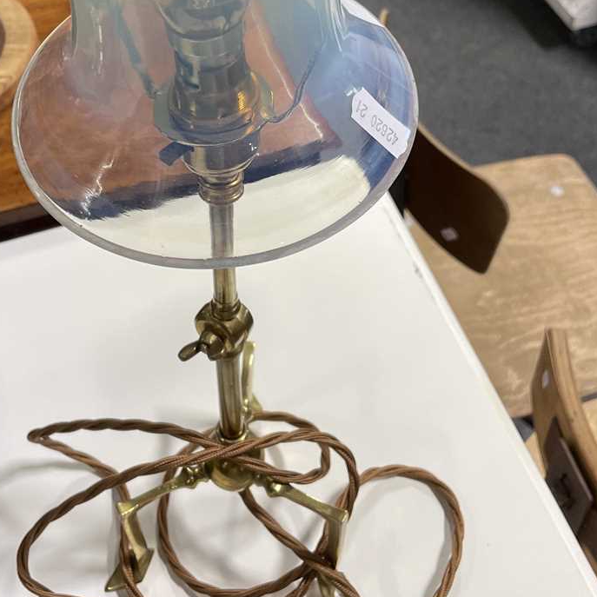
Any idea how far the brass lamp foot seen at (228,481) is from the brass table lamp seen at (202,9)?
290 mm
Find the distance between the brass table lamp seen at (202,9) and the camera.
618 mm
